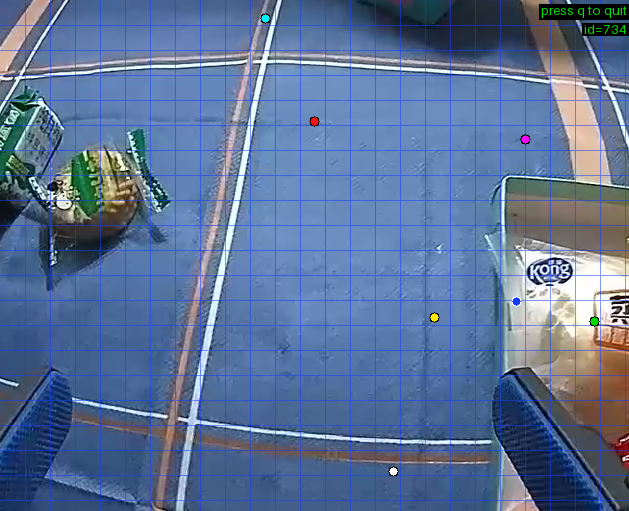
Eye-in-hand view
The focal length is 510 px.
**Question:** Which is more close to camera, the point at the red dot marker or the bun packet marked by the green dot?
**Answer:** the bun packet marked by the green dot

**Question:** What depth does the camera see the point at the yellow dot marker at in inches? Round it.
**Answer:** approx. 9 in

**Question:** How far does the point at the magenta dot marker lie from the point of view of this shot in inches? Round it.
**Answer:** approx. 11 in

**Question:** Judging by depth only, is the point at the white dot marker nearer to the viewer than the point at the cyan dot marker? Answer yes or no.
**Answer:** yes

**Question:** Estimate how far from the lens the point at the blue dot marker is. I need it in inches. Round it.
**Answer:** approx. 8 in

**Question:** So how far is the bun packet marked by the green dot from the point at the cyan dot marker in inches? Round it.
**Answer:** approx. 12 in

